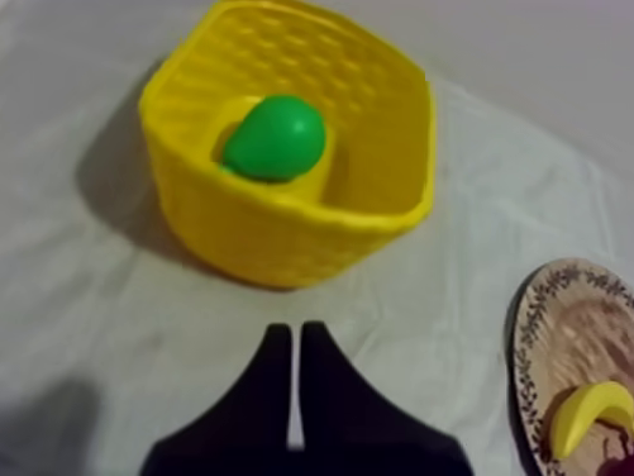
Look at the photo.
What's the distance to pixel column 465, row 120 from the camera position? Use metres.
0.596 metres

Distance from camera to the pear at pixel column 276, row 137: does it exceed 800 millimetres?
no

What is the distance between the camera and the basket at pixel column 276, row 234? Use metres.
0.282 metres

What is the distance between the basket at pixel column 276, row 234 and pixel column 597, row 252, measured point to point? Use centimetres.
48.1 centimetres

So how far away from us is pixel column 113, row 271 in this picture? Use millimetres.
316 millimetres

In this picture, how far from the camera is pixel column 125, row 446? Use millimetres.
256 millimetres

